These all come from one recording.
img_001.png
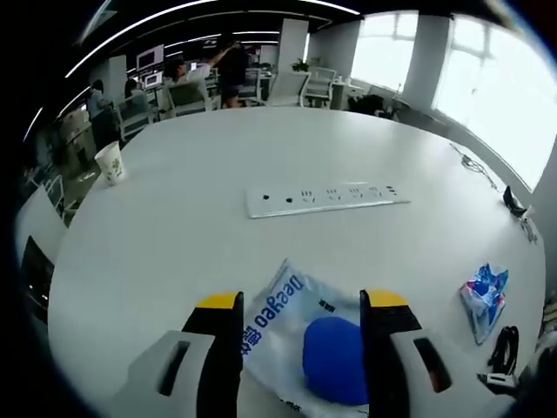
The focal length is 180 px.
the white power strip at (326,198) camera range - 27.6 centimetres
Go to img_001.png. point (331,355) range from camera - 11.9 centimetres
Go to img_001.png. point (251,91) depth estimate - 206.5 centimetres
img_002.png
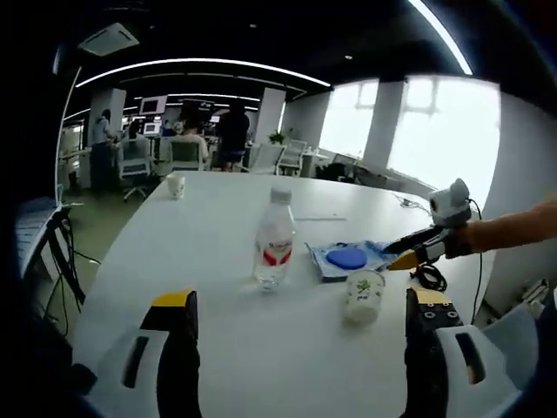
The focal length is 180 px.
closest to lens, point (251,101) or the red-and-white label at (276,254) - The red-and-white label at (276,254)
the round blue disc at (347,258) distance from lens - 41.7 centimetres
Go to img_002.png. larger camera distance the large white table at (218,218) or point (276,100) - Point (276,100)
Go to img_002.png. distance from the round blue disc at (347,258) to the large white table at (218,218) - 37.0 centimetres
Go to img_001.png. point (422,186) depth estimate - 34.8 centimetres
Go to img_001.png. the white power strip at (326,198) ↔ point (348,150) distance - 20.6 centimetres
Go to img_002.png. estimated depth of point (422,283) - 36.6 centimetres
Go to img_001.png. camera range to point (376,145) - 46.7 centimetres
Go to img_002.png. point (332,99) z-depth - 397.6 centimetres
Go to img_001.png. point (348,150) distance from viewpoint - 41.3 centimetres
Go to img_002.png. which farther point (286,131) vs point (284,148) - Point (286,131)
